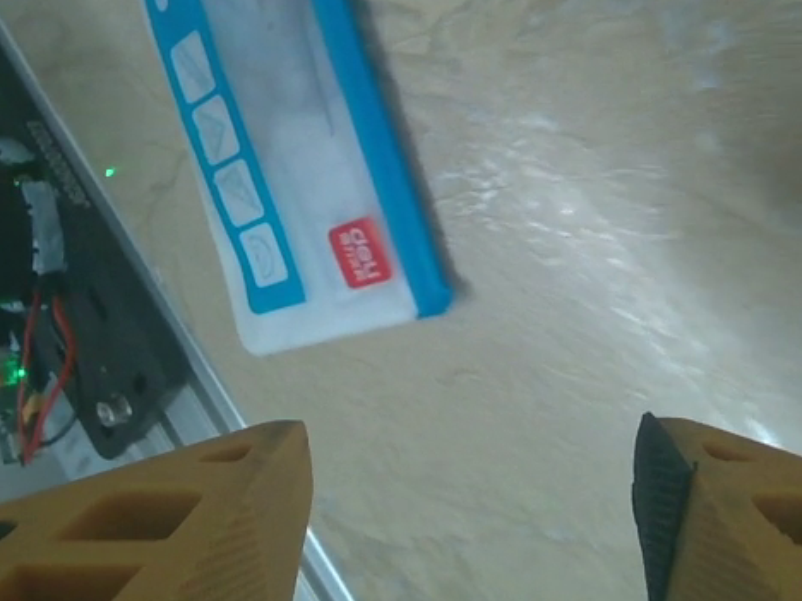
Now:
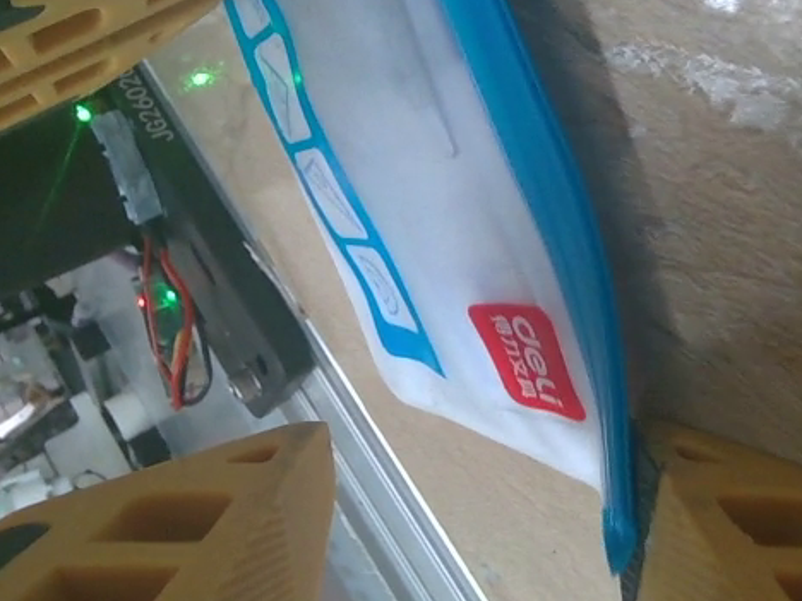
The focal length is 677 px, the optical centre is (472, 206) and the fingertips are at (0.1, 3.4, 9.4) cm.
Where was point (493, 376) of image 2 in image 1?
[338, 278]
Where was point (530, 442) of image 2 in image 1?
[357, 319]
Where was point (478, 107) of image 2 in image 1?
[348, 111]
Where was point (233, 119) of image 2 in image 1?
[163, 178]
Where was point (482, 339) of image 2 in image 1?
[334, 253]
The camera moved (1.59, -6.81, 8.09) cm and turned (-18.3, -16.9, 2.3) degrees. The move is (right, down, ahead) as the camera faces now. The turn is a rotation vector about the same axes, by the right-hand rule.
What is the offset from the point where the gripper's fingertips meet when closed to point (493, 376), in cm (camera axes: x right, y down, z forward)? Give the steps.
In image 1: (338, 278)
Lens distortion: small
With the camera's turn undone = (338, 278) rotated by (18.3, 16.9, -2.3) degrees = (539, 60)
Shift in y = 60 - 376 = -316 px
Pixels from centre = 60 - 206 = -146 px
Depth = (focal length * move down - pixels from centre * move ahead) / shift = (677 * (-6.81) - (-146) * 8.09) / (-316) = (-4610.37 - (-1181.14)) / (-316) = -3429.23 / (-316) = 10.9 cm
Right of the camera = (x - centre x) * depth / focal length = (493 - 472) * 10.9 / 677 = 0.3 cm
Down from the camera = (y - centre y) * depth / focal length = (376 - 206) * 10.9 / 677 = 2.7 cm
Offset = (right, down, depth) - fingertips = (0.3, 2.7, 10.9) - (0.1, 3.4, 9.4) = (0.2, -0.7, 1.5) cm
Between the fingers? no
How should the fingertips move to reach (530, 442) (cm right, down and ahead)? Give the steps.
In image 1: (357, 319)
Lens distortion: small
With the camera's turn undone = (357, 319) rotated by (18.3, 16.9, -2.3) degrees = (560, 100)
Shift in y = 100 - 442 = -342 px
Pixels from centre = 100 - 206 = -106 px
Depth = (focal length * move down - pixels from centre * move ahead) / shift = (677 * (-6.81) - (-106) * 8.09) / (-342) = (-4610.37 - (-857.54)) / (-342) = -3752.83 / (-342) = 11.0 cm
Right of the camera = (x - centre x) * depth / focal length = (530 - 472) * 11.0 / 677 = 0.9 cm
Down from the camera = (y - centre y) * depth / focal length = (442 - 206) * 11.0 / 677 = 3.8 cm
Offset = (right, down, depth) - fingertips = (0.9, 3.8, 11.0) - (0.1, 3.4, 9.4) = (0.8, 0.4, 1.6) cm
Between the fingers? maybe
